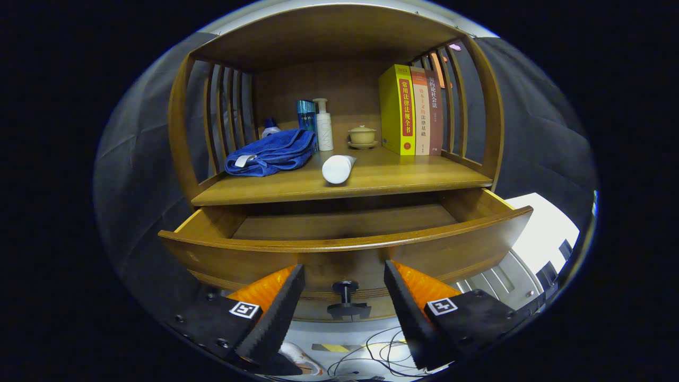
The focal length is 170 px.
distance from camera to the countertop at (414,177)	25 cm
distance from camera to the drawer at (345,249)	13 cm
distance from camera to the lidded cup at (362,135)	44 cm
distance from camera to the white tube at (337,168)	22 cm
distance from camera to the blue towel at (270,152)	30 cm
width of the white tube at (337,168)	4 cm
